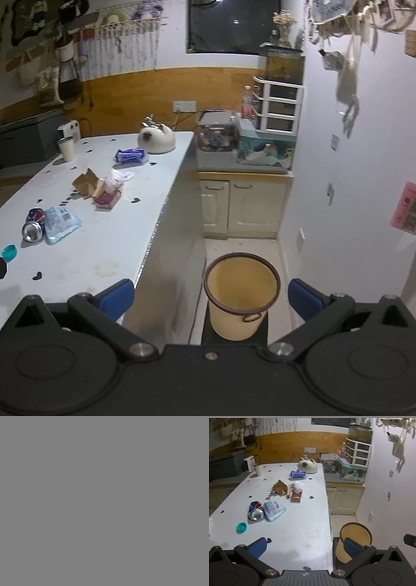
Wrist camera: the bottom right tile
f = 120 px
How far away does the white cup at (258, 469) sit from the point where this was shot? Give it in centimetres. About 90.6 centimetres.
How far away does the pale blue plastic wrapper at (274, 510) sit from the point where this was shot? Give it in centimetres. About 52.8 centimetres.
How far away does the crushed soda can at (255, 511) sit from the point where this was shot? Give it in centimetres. About 48.7 centimetres.
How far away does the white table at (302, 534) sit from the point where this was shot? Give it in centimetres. About 45.4 centimetres.
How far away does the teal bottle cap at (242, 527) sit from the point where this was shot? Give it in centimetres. About 46.2 centimetres.
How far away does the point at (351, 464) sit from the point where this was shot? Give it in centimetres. About 125.7 centimetres.
